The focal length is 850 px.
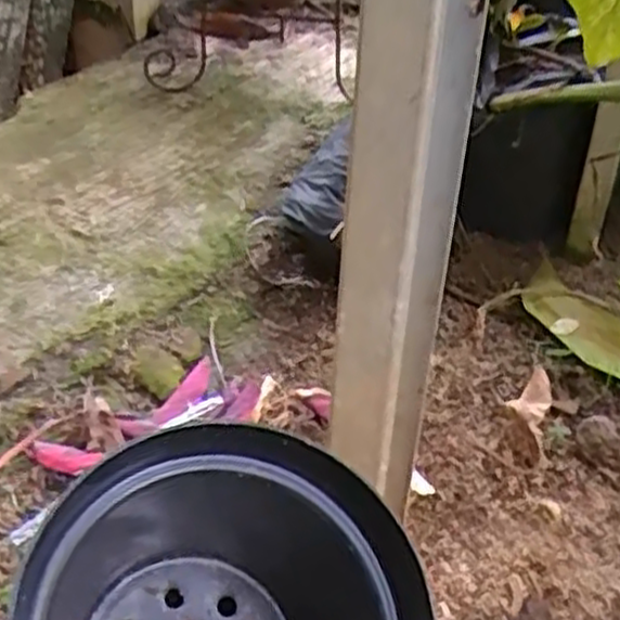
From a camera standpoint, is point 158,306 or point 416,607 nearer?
point 416,607

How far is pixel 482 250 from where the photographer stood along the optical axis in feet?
3.576

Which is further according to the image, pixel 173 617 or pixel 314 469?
pixel 173 617

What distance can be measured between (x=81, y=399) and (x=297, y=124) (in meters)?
0.673

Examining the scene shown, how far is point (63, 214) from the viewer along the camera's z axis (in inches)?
44.28

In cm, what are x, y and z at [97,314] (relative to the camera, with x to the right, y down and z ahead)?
(-23.8, 0.5, 94.8)

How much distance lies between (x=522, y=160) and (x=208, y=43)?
739 millimetres

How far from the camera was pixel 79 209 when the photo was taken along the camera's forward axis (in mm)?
1135

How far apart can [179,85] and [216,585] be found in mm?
1084

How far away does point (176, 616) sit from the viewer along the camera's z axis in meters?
0.461

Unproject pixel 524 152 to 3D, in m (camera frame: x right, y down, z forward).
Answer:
(0.257, -0.189, 1.024)

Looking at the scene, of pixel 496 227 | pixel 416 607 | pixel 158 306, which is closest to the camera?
pixel 416 607

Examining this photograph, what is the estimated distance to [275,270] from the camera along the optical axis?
108.2cm

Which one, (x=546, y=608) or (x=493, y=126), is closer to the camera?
(x=546, y=608)

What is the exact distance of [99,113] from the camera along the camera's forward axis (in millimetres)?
1294

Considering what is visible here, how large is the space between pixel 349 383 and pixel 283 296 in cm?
59.0

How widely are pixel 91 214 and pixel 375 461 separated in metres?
0.749

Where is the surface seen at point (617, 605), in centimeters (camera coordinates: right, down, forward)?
(25.4, 24.4, 71.8)

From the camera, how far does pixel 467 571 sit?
0.733 metres

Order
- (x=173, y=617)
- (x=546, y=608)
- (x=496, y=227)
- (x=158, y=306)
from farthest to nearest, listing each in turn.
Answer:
(x=496, y=227)
(x=158, y=306)
(x=546, y=608)
(x=173, y=617)

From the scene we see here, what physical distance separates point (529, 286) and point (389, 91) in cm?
71.2

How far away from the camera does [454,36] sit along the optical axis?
38.5 cm

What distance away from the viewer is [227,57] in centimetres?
160.1
